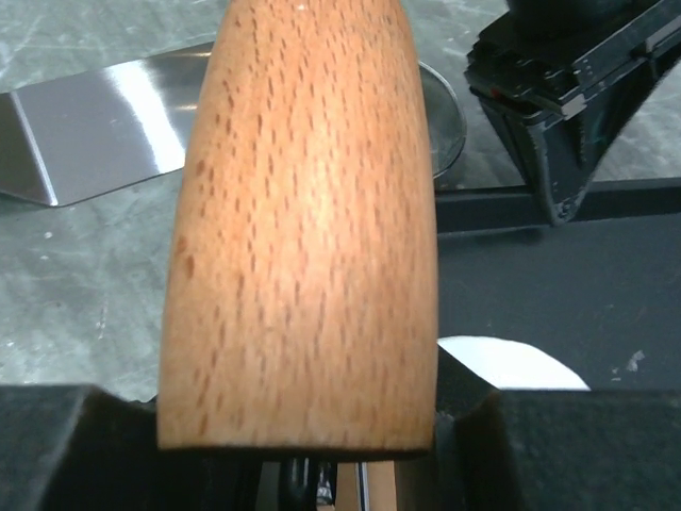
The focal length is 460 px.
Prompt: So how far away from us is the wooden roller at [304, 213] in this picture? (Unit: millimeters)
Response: 49

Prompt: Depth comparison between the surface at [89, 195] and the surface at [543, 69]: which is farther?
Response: surface at [89, 195]

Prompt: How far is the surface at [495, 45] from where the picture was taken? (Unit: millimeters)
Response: 209

